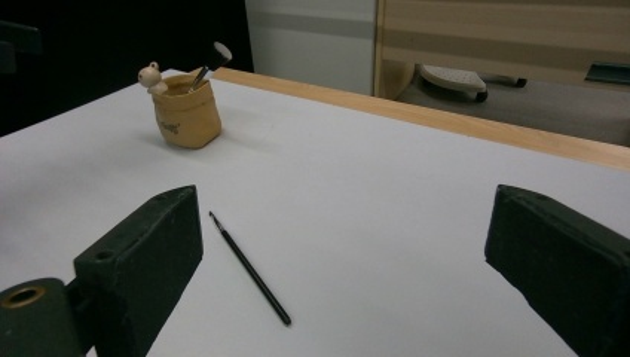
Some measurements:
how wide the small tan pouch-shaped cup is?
Around 7.7cm
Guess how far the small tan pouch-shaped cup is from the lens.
Around 40.1cm
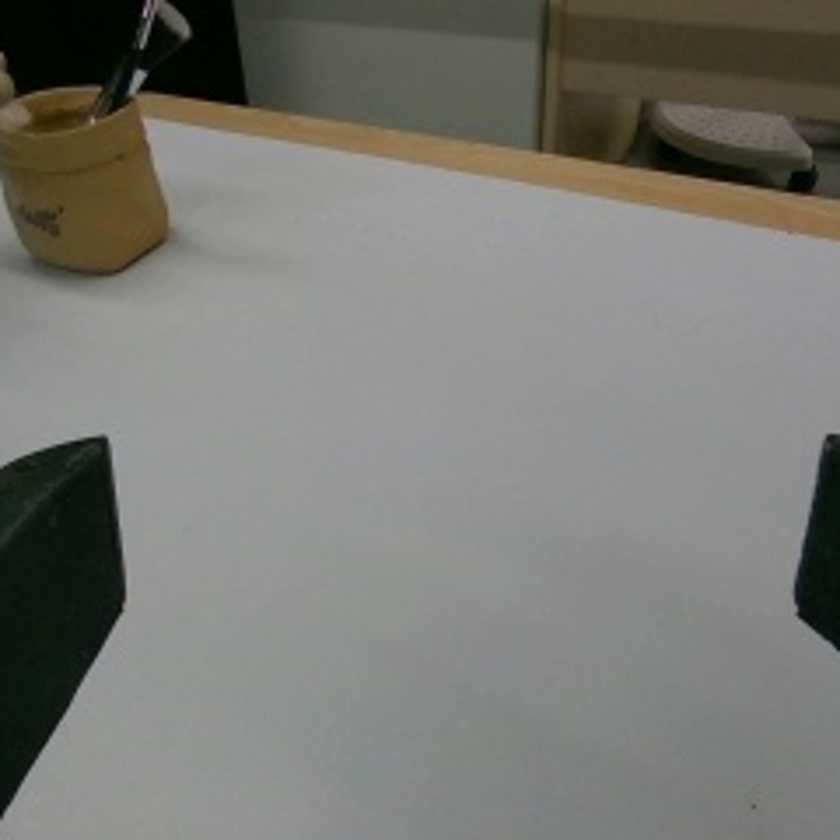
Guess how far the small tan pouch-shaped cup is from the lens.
Around 38.1cm
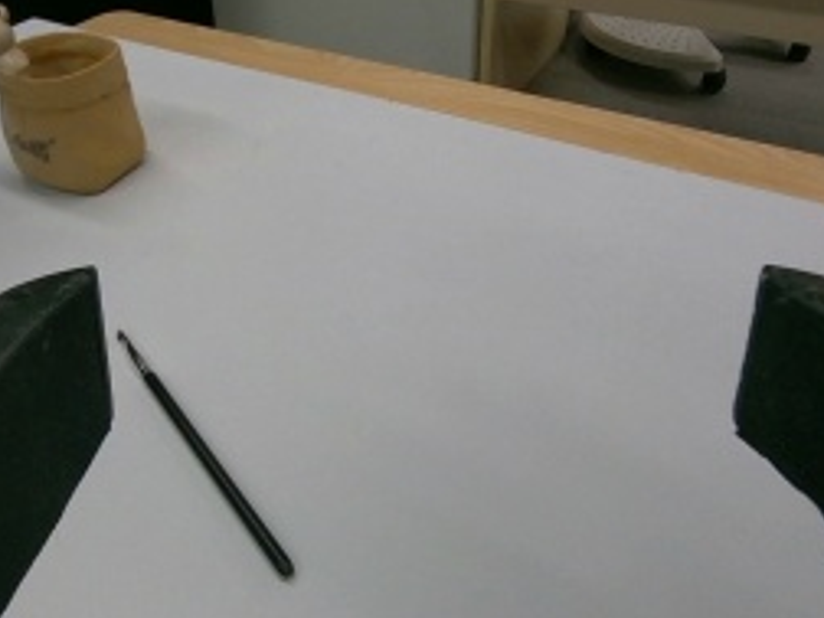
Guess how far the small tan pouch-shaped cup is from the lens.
Around 40.3cm
